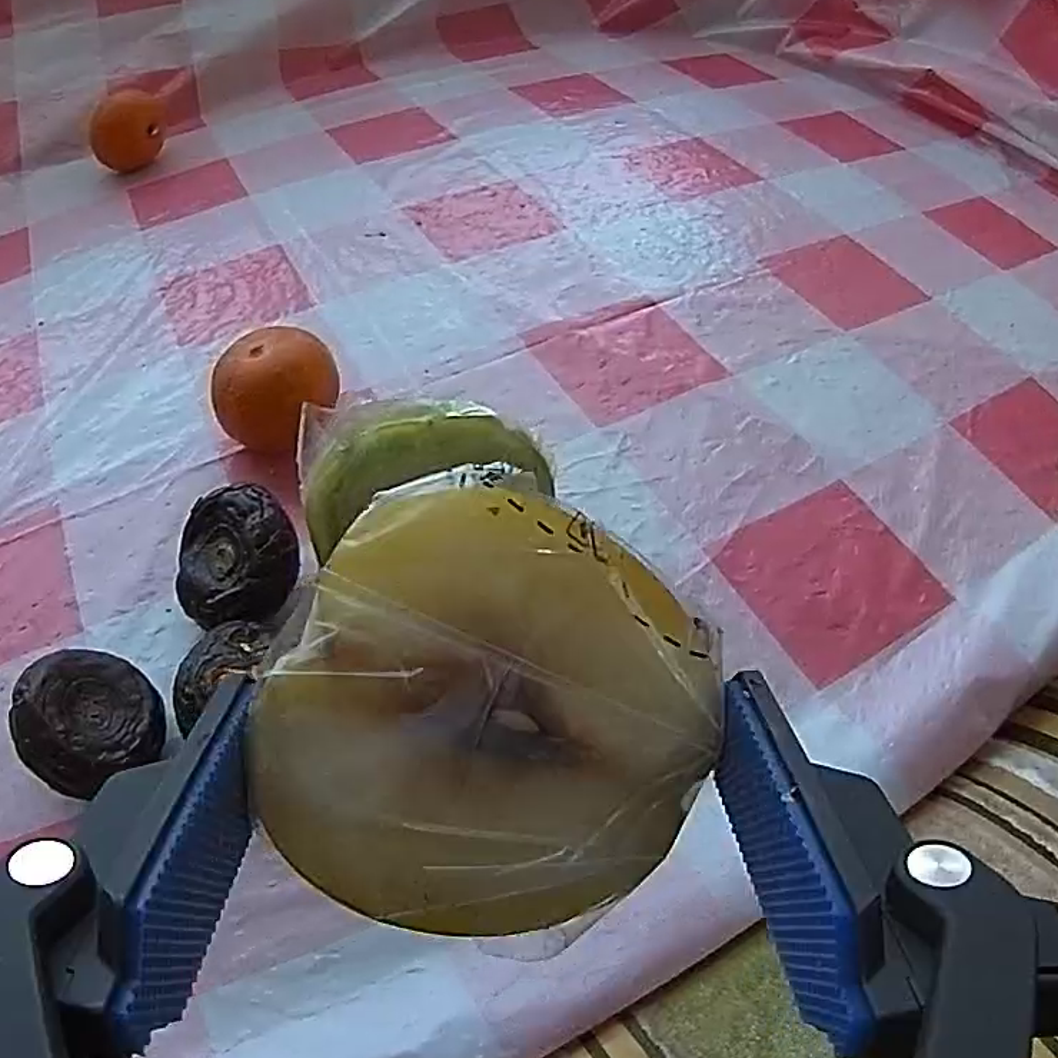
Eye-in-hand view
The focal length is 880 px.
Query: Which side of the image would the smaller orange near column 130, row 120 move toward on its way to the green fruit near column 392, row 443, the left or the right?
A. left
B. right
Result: B. right
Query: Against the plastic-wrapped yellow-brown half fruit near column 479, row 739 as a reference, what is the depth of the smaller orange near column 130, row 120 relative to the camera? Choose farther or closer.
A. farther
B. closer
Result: A. farther
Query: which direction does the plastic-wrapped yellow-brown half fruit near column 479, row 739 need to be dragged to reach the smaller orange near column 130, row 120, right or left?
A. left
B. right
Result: A. left
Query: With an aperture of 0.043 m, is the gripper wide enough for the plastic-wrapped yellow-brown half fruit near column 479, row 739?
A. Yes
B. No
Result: B. No
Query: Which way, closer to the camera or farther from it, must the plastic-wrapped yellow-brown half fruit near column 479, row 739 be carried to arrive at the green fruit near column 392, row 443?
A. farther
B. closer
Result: A. farther
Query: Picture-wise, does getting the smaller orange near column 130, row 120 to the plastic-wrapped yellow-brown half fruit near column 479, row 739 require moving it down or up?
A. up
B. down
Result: B. down
